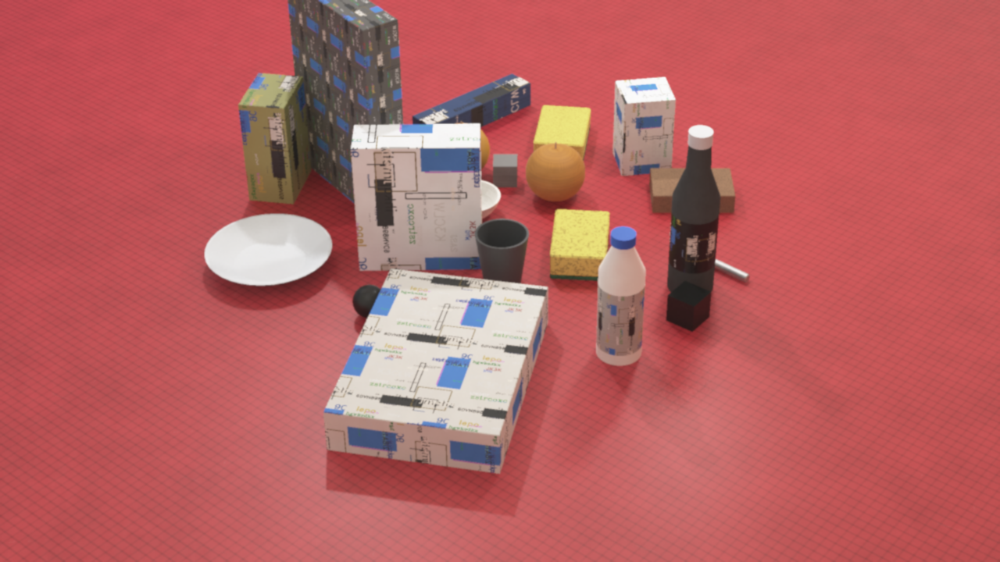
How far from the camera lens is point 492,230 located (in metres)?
2.107

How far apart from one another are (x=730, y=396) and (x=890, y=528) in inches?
10.54

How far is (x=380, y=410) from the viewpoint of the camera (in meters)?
1.823

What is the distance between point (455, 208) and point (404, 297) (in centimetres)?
15.7

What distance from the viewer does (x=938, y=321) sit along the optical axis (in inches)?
80.34

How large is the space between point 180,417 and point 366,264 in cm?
35.7

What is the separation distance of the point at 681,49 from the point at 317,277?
0.832 m

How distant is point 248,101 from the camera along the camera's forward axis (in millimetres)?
2206

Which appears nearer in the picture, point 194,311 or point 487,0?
point 194,311

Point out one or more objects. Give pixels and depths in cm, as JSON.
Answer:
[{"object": "box", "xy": [417, 196], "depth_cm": 207.7}]

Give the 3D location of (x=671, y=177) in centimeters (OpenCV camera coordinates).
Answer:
(24.0, -14.5, 227.3)

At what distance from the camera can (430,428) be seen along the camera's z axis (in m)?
1.801

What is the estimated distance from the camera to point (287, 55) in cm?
264.4

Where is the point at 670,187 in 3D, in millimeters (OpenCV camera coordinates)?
(237, -130, 2251)

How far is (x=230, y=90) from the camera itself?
2.551 meters

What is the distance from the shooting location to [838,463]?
5.996 feet

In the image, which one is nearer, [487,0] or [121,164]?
[121,164]

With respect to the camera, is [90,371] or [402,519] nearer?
[402,519]
